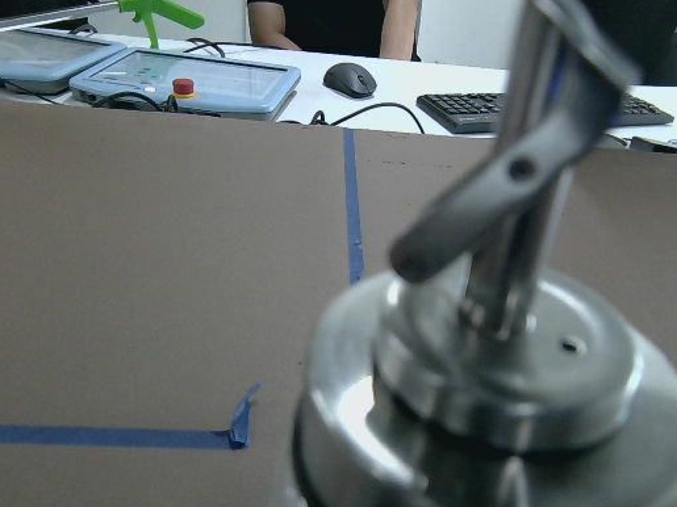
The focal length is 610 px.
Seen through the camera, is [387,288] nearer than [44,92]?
Yes

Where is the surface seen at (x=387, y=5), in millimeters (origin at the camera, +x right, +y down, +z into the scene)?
(113, -576, 1421)

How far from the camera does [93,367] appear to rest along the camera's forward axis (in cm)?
30.4

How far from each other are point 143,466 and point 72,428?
40 millimetres

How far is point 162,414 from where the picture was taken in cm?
28.2

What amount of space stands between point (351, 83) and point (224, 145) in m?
0.53

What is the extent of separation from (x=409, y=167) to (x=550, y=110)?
43.7 centimetres

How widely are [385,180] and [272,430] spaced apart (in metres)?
0.29

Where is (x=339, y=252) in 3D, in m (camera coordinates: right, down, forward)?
(0.001, 0.000, 0.415)

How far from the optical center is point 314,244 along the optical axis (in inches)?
16.60

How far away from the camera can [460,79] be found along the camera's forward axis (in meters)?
1.18

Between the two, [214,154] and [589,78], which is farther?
[214,154]

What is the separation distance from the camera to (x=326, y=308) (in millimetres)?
361

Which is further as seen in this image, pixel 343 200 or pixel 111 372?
pixel 343 200

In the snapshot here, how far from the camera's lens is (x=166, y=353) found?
316 mm

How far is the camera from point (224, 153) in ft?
1.76

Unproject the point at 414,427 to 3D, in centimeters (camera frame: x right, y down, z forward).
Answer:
(1.7, 3.9, 13.4)

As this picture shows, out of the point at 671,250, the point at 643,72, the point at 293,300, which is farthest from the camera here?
the point at 643,72

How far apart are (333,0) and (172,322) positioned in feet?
4.51

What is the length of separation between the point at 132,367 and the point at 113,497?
7.6 centimetres

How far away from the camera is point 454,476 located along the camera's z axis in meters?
0.12

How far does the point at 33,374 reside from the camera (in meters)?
0.30

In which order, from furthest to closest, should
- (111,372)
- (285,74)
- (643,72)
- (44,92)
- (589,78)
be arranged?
1. (285,74)
2. (44,92)
3. (643,72)
4. (111,372)
5. (589,78)
